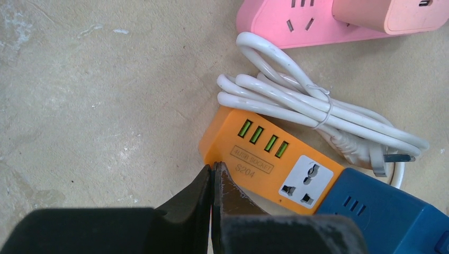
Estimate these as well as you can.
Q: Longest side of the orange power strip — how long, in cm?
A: 10.3 centimetres
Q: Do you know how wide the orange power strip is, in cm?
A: 4.7 centimetres
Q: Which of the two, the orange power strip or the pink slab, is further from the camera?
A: the orange power strip
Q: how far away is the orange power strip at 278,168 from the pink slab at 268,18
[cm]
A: 9.7 centimetres
